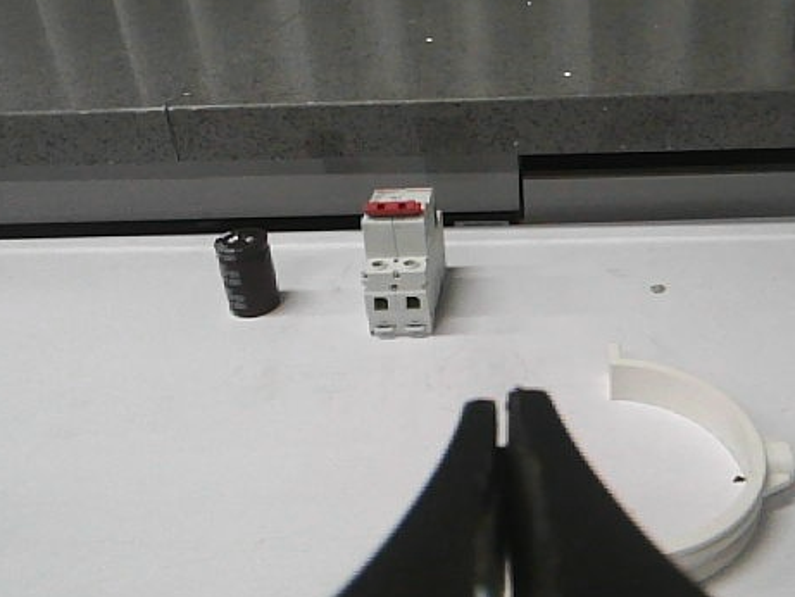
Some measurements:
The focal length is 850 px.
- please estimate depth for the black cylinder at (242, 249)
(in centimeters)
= 48.7
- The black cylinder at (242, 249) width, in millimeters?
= 28
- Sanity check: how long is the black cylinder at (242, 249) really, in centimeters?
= 5.2
